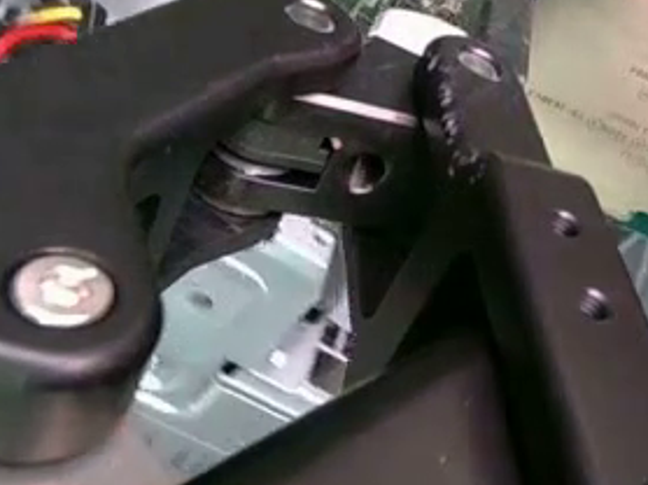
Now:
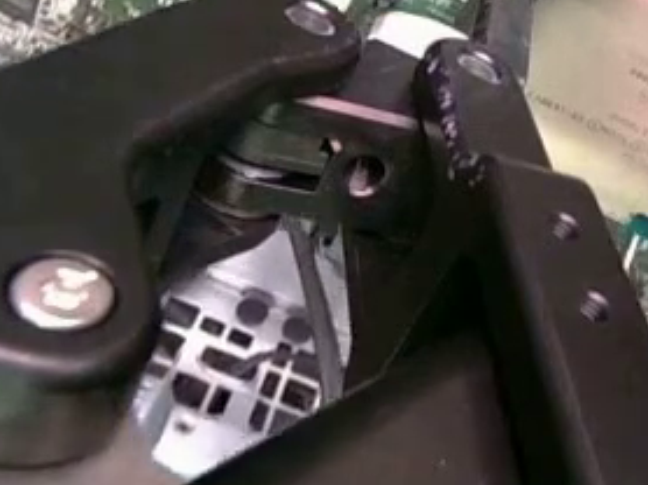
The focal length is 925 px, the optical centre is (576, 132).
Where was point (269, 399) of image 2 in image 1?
hidden
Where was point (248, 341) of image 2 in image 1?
hidden
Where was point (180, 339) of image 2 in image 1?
hidden
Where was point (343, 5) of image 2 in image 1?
out of view
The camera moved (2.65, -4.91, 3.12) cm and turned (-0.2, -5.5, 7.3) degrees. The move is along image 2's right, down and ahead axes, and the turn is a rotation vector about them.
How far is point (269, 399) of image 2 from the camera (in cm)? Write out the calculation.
Match in image 1: hidden, so can't triangulate
Depth ≈ 29.7 cm
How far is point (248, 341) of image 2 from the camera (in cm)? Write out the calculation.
Match in image 1: hidden, so can't triangulate
Depth ≈ 31.2 cm
